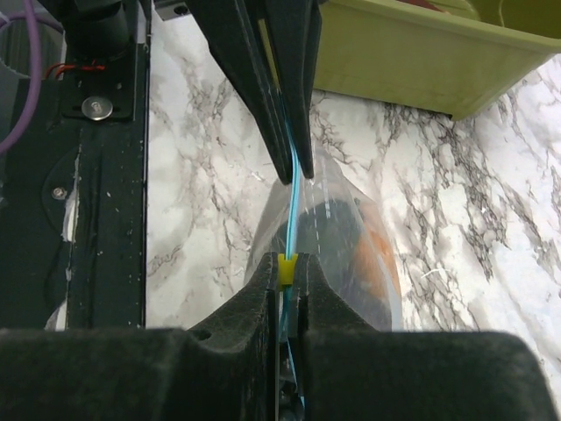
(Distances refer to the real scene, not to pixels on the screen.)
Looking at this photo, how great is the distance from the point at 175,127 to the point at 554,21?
0.453 meters

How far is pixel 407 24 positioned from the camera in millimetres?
341

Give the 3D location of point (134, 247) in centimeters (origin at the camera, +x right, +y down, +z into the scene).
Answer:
(-14.1, 3.6, 37.8)

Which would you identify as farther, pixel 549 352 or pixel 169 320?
pixel 549 352

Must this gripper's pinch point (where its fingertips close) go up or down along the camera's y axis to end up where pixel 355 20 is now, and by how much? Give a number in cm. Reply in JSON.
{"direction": "up", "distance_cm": 19.4}

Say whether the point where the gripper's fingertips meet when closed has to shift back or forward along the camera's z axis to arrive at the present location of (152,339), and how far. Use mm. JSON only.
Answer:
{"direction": "back", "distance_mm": 115}

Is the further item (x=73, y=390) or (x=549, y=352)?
(x=549, y=352)

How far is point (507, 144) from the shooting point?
511 millimetres

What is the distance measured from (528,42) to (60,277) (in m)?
0.486

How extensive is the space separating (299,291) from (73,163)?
0.369m

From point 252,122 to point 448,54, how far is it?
0.740 ft

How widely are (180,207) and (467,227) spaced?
33.7 centimetres

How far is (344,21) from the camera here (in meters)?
0.348

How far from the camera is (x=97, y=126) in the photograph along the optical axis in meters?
0.416

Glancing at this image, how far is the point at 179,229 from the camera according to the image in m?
0.392

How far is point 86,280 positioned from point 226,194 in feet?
0.508

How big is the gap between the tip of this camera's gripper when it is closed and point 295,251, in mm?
10

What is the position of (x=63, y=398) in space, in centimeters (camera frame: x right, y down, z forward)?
(-1.7, 1.5, 3.2)

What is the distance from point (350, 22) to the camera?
0.348 metres

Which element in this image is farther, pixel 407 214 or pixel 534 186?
pixel 534 186

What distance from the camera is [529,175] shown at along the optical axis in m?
0.497

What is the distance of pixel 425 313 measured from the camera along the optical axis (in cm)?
40.0

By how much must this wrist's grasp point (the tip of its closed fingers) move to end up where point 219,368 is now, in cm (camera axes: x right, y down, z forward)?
(-1.2, 0.0, -10.3)

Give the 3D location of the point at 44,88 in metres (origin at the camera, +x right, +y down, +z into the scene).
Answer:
(-0.249, -0.129, 0.419)

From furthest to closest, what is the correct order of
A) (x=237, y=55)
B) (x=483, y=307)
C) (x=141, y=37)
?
(x=141, y=37), (x=483, y=307), (x=237, y=55)

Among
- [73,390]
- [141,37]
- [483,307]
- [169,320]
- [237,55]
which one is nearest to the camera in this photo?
[73,390]

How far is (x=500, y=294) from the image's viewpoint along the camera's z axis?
42.4cm
